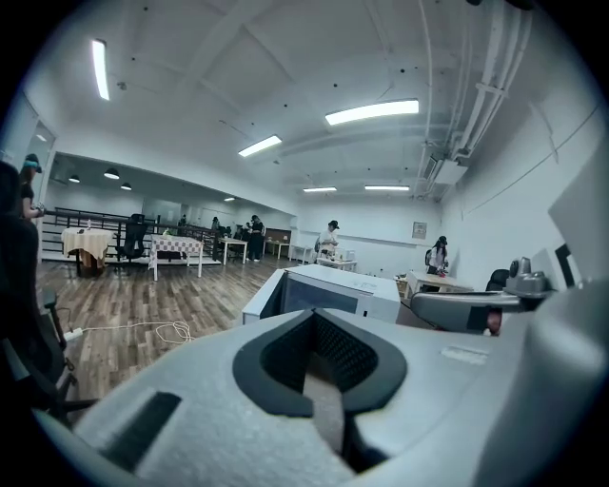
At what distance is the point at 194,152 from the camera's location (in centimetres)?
274.8

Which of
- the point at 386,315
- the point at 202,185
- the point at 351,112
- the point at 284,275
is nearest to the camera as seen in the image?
the point at 386,315

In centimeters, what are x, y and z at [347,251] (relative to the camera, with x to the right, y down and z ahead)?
(83.9, 23.1, 298.0)

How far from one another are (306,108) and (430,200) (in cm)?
458.1

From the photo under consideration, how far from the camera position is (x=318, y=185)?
5.24 m

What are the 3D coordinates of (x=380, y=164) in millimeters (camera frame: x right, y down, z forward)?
(1911, -2045, 3328)

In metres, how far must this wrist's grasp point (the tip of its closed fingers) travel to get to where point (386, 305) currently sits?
0.34

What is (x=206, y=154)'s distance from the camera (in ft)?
9.91

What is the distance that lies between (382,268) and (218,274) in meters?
5.06

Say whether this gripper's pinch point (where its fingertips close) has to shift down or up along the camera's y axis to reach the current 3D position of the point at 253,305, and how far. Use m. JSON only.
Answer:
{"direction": "down", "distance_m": 0.067}

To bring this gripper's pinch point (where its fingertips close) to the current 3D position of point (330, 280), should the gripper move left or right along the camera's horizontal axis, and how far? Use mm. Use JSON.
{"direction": "right", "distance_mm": 72}

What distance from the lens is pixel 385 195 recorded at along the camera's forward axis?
4650mm

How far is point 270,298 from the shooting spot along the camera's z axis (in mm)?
306

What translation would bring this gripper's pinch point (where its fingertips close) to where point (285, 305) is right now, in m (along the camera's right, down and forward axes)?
(-0.102, 0.223, 0.464)

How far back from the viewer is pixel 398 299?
1.152 feet

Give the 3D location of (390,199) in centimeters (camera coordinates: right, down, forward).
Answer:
(290.3, -146.7, 456.5)

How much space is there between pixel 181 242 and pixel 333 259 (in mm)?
3011

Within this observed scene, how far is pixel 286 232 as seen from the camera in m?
6.53

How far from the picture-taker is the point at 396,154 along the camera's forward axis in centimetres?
277.0

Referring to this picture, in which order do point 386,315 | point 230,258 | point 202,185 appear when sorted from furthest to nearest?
point 230,258 > point 202,185 > point 386,315

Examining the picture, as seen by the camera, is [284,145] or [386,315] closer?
[386,315]

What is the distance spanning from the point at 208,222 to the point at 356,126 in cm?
611.0

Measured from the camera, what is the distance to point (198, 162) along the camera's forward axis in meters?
2.91

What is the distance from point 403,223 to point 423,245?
1.02 meters

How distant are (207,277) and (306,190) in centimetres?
398.6

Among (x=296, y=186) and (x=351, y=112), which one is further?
(x=296, y=186)
